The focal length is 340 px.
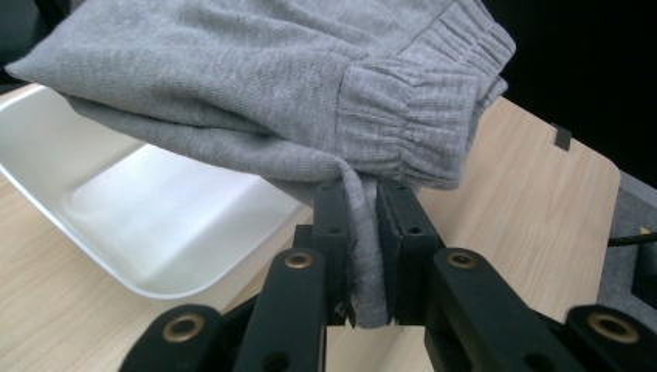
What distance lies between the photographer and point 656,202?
1492 millimetres

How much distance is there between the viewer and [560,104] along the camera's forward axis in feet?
3.429

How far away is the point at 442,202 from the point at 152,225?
0.293m

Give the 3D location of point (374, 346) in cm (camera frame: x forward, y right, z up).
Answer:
(27.4, 3.9, -13.2)

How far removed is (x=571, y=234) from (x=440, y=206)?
161mm

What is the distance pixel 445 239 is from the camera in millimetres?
346

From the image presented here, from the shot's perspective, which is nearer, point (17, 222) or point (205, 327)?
point (205, 327)

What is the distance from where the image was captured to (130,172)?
0.321 meters

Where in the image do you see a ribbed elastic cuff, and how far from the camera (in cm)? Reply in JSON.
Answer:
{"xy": [403, 117], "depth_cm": 11.4}

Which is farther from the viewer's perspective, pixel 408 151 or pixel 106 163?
pixel 106 163

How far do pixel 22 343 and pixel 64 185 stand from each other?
0.128 m

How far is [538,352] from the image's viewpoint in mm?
49

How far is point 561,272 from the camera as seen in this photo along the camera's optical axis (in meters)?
0.353

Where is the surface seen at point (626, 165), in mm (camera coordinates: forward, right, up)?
(1215, 1095, 74)

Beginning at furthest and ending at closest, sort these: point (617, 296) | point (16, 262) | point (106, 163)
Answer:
point (617, 296)
point (106, 163)
point (16, 262)

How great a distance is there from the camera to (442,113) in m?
0.111

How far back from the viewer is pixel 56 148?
27.0 cm

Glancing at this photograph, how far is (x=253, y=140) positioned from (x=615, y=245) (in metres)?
1.696
